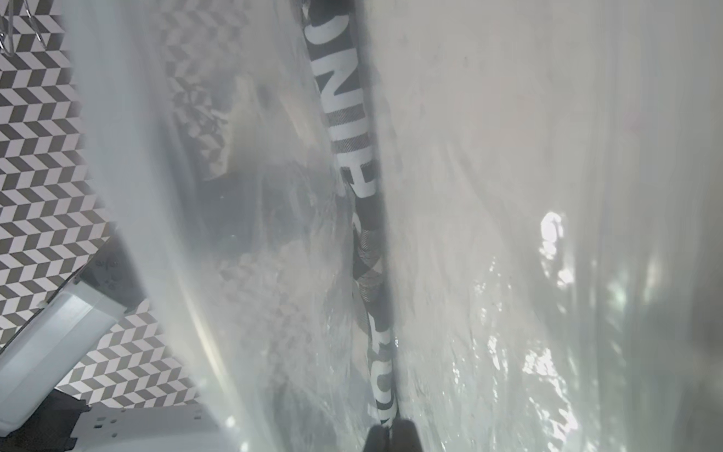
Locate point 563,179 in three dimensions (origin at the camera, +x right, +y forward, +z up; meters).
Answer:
(0.044, 0.082, 0.010)

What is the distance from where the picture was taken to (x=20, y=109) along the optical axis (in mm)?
526

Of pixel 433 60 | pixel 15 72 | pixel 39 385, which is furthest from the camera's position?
pixel 15 72

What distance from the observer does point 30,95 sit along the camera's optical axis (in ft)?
1.722

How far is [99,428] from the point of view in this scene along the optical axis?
0.423 metres

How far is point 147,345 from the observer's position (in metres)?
0.672

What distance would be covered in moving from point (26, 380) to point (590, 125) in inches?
20.06

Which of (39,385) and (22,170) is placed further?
(22,170)

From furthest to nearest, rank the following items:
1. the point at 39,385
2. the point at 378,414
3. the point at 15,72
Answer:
1. the point at 15,72
2. the point at 39,385
3. the point at 378,414

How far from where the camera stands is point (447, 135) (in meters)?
0.114

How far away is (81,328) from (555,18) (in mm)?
453

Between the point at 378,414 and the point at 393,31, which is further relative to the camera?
the point at 378,414

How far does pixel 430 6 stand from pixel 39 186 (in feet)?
2.300

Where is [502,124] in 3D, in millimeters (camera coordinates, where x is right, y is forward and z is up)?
(35, 92, 23)

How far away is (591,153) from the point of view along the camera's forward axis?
75 mm

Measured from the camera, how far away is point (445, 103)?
0.362ft

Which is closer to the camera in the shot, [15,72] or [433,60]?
[433,60]

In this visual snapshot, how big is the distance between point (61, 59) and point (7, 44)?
0.211ft

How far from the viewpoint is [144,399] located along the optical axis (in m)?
0.707

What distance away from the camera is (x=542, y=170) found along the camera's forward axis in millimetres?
86

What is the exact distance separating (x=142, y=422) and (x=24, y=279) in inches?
14.12

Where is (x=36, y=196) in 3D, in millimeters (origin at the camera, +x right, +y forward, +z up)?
(-519, 564, 43)

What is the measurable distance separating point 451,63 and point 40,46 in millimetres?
671
